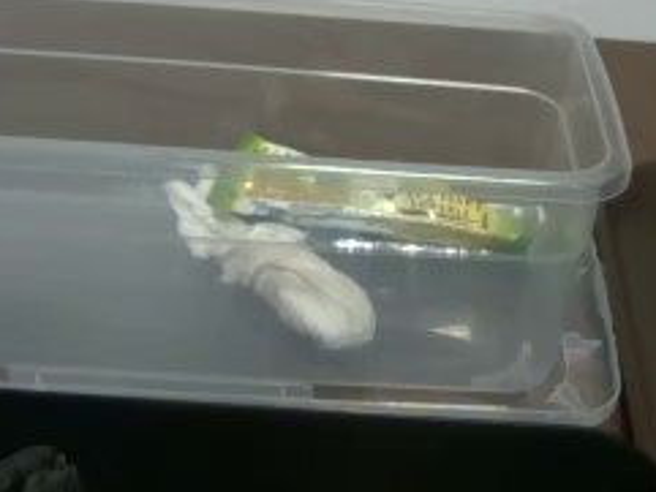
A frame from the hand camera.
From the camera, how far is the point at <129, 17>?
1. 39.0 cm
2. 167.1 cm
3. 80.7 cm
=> 1.
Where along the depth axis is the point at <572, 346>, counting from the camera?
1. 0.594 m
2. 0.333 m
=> 2.
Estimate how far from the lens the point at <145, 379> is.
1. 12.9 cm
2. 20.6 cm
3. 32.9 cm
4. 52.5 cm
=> 3.
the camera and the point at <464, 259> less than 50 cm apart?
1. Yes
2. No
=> 1.
